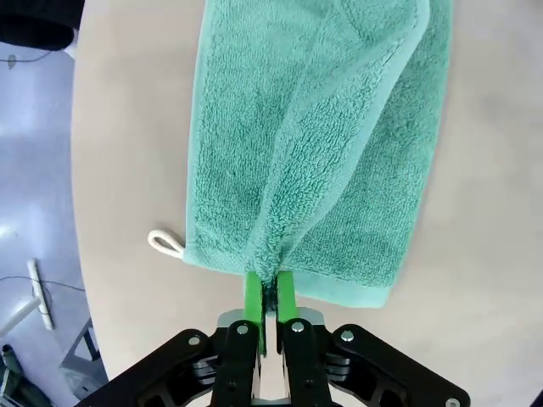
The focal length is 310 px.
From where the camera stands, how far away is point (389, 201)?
0.653 feet

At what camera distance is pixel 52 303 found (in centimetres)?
148.5

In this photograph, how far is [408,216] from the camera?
20.3 cm

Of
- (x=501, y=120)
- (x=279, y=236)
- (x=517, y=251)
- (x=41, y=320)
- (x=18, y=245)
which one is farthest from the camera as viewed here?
(x=41, y=320)

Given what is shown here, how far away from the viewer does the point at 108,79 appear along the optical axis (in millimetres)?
200

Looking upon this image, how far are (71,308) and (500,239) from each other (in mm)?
1931

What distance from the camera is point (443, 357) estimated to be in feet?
0.803

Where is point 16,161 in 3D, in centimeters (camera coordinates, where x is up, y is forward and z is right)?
(25.3, 122.1, -135.2)

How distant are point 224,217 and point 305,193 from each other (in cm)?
8.6

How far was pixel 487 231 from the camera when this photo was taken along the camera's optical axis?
8.07 inches

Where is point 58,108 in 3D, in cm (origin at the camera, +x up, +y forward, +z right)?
(45.8, 111.7, -97.2)

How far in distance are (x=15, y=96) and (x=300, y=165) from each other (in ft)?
5.713

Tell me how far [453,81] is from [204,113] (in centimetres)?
17.7

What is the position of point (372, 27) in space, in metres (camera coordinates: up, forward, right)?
(0.115, 0.165, 0.065)

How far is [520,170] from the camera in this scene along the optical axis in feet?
0.615

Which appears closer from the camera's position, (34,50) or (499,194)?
(499,194)

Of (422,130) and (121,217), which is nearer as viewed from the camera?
(422,130)

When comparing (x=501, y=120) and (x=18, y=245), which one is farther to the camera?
(x=18, y=245)

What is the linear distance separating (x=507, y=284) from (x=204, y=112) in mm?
296

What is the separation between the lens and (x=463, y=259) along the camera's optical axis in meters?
0.214

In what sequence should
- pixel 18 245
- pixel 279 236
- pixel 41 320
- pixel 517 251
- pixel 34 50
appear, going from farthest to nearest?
pixel 41 320, pixel 18 245, pixel 34 50, pixel 517 251, pixel 279 236

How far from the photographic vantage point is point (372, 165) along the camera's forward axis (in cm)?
19.2

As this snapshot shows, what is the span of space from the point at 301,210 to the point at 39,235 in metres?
1.750
